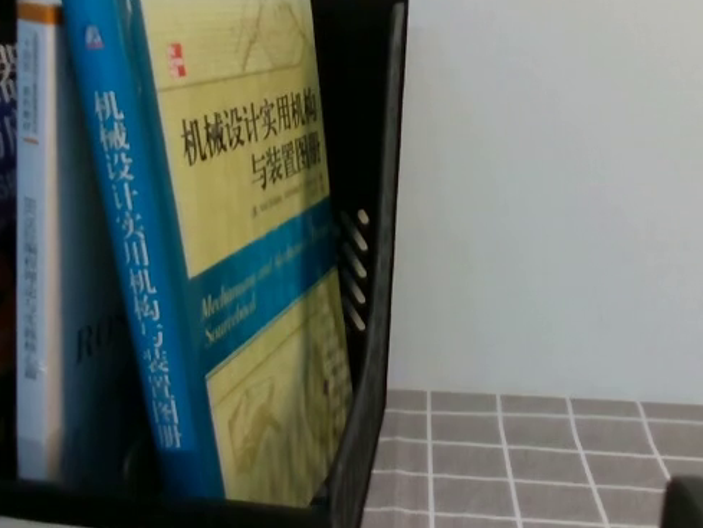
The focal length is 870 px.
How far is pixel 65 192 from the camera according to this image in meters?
0.342

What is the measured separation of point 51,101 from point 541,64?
321 mm

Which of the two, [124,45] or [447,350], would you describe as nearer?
[124,45]

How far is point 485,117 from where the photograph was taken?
55.9cm

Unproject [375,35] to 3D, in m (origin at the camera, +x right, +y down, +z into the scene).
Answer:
(0.014, -0.132, 0.511)

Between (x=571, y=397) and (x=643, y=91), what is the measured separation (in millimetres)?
219

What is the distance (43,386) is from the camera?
366 mm

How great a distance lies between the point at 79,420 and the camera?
1.289ft

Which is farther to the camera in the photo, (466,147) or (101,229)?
(466,147)

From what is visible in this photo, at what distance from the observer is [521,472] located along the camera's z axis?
0.532 meters

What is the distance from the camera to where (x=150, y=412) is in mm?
361

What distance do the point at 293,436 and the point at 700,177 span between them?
311 millimetres

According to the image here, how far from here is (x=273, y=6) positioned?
44.9 centimetres

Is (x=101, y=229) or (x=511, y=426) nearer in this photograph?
(x=101, y=229)

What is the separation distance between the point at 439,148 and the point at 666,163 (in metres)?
0.145

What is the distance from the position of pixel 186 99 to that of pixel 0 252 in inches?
6.80

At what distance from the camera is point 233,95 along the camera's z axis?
1.314 ft

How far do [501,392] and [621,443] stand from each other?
0.094 meters

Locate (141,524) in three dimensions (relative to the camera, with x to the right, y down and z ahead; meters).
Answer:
(-0.081, 0.101, 0.338)

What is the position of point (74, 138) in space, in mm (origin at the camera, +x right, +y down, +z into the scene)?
(-105, -47, 339)

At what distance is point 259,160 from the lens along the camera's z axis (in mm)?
427
